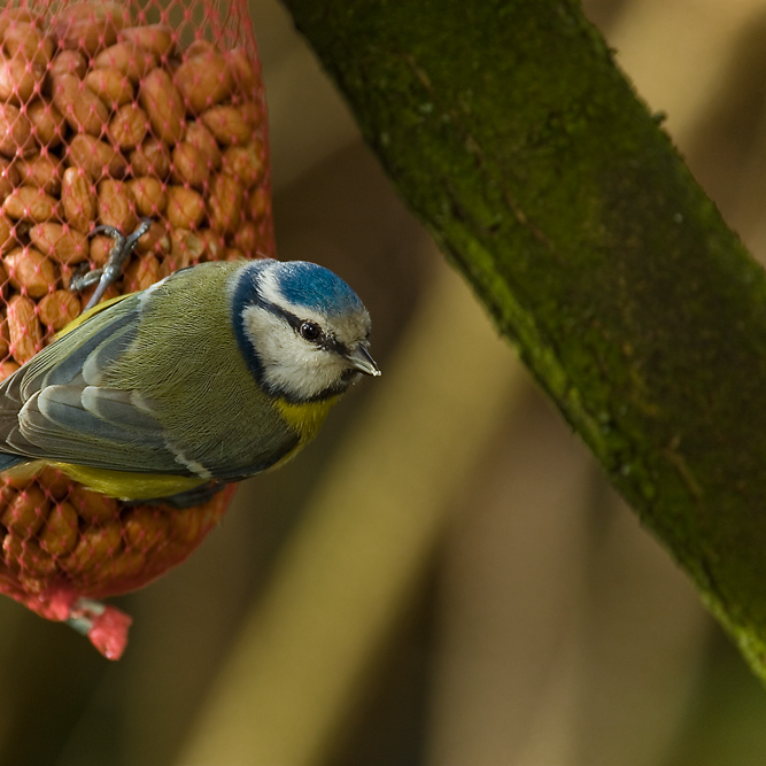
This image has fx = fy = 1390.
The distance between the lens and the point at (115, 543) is 11.2 inches.
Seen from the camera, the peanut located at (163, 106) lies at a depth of 10.9 inches.
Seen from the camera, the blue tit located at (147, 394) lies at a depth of 10.6 inches.
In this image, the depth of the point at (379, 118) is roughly 10.2 inches.
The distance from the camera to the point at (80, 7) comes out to 11.0 inches.
